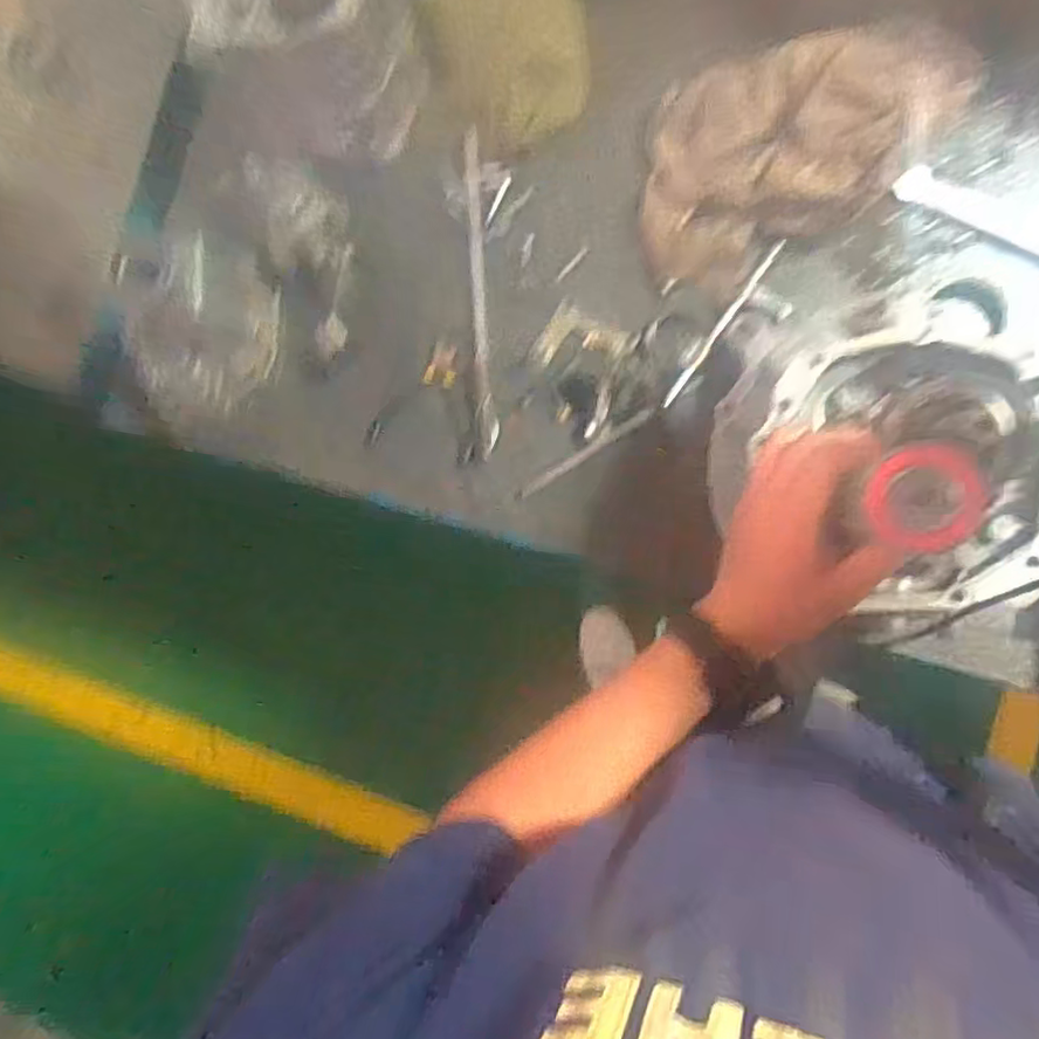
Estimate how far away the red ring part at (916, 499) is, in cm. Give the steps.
Endpoints: (860, 499), (987, 499)
Actual size ≈ 5.9 cm
Apparent size = 987 - 860 = 127 px
Focal length ≈ 710 px
Distance from the camera = focal length * actual size / apparent size = 710 * 5.9 / 127 = 33.0 cm
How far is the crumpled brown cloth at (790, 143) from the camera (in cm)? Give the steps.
Endpoints: (643, 245), (976, 51)
Actual size ≈ 39.8 cm
Apparent size = sqrt((976 - 643)^2 + (245 - 51)^2) = 385 px
Distance from the camera = focal length * actual size / apparent size = 710 * 39.8 / 385 = 73.4 cm
